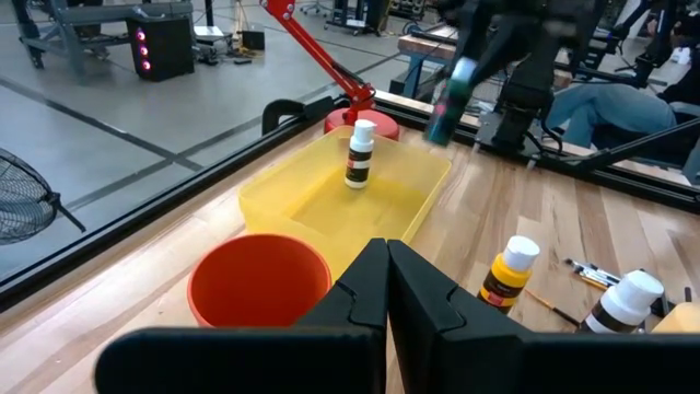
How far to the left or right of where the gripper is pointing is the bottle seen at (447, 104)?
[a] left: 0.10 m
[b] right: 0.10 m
b
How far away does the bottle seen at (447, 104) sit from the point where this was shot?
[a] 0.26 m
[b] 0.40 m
b
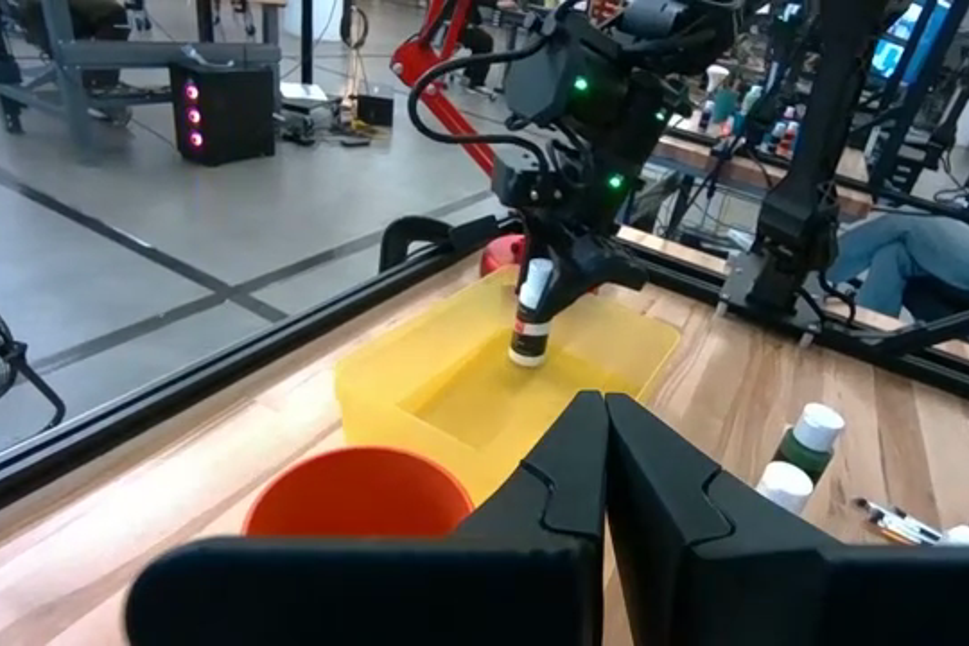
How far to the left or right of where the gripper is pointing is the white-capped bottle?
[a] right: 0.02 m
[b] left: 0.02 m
b
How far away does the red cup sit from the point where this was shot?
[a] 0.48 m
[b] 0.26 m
b
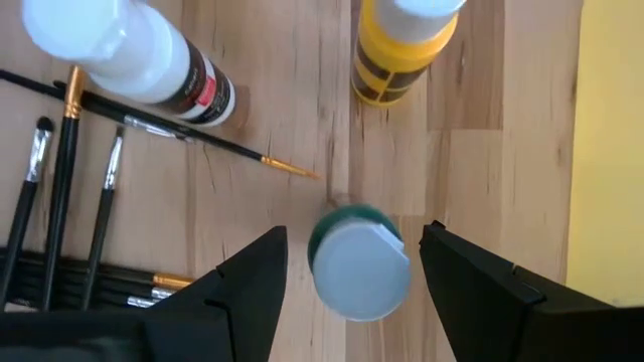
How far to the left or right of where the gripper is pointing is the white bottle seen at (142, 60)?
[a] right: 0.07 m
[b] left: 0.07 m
b
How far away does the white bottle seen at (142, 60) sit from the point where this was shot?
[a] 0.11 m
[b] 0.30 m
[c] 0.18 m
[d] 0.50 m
a
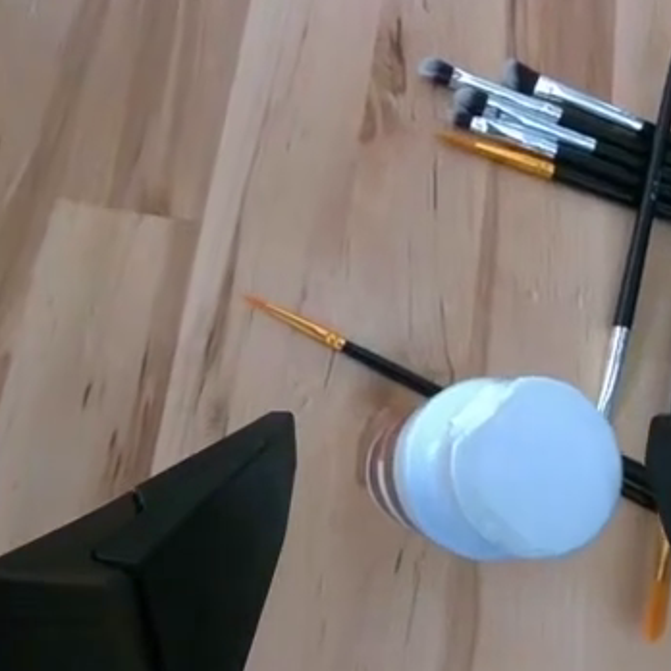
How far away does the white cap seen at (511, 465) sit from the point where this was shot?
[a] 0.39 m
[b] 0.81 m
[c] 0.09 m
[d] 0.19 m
c
